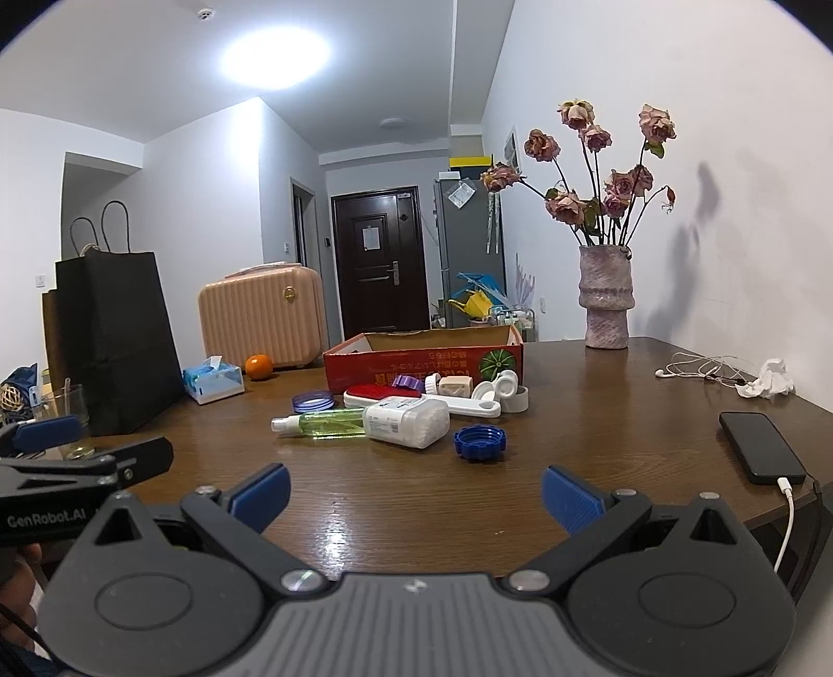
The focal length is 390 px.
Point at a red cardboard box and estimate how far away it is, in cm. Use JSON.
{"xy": [417, 360], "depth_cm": 62.1}
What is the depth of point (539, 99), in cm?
155.3
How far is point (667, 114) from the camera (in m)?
0.505
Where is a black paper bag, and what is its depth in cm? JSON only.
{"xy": [115, 339], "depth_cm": 51.7}
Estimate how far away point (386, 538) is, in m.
0.276
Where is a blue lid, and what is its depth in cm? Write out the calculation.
Pixel: (480, 443)
Endpoints: (454, 443), (506, 443)
Span in the image = 506 - 454 = 52 px
Actual span ≈ 5.3 cm
Distance from the camera = focal length · actual span / span in the image = 390 · 5.3 / 52 = 39.8 cm
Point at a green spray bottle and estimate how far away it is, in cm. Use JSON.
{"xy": [326, 421], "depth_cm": 47.7}
